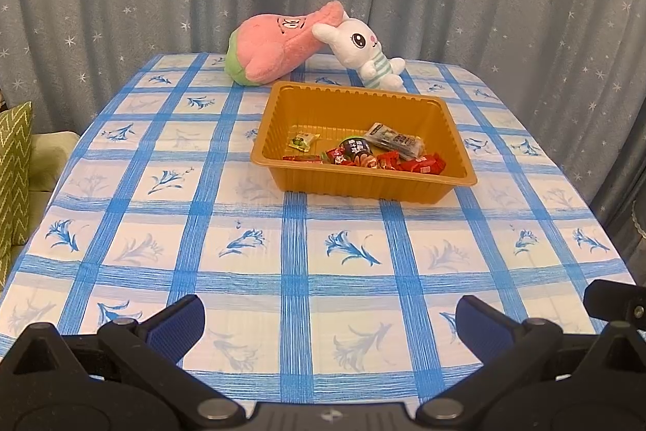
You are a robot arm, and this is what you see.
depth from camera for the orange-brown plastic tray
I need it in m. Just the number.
0.59

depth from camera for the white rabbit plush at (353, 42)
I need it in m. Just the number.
0.63

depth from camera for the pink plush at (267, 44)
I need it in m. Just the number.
0.63

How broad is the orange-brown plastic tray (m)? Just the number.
0.27

